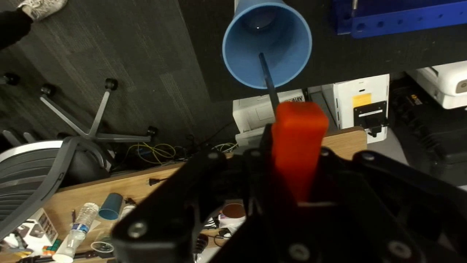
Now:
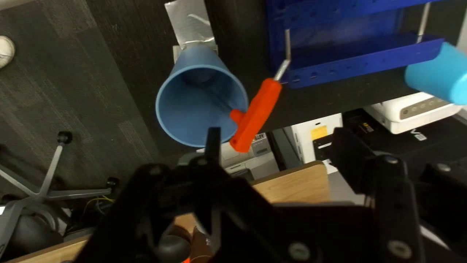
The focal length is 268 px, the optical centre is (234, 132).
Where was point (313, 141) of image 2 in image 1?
[355, 108]
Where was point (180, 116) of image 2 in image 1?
[240, 58]
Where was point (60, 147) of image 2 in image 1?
[107, 93]
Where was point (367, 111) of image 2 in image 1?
[418, 82]
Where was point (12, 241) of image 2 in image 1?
[69, 171]
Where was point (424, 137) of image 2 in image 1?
out of view
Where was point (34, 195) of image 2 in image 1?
[85, 135]
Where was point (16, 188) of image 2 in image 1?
[69, 127]
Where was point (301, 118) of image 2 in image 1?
[354, 74]
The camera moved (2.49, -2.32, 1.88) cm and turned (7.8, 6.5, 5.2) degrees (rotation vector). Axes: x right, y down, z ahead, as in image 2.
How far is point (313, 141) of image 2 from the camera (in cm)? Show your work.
Match in image 1: (355, 108)
Lens distortion: small
With the camera's turn undone = (355, 108) rotated by (-7.8, -6.5, -5.2) degrees = (319, 136)
Shift in x = 319 - 313 = 6 px, too small to triangulate
Depth: about 135.5 cm
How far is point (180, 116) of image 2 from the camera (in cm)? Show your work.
Match in image 1: (240, 58)
Lens distortion: small
With the camera's turn undone = (240, 58) rotated by (-7.8, -6.5, -5.2) degrees = (205, 97)
Shift in x = 205 - 180 = 25 px
Pixels from centre = 205 - 234 = -29 px
Depth = (focal length * move right - pixels from centre * move ahead) / shift = (268 * 2.49 - (-29) * 1.88) / 25 = (667.32 - (-54.52)) / 25 = 721.84 / 25 = 28.9 cm
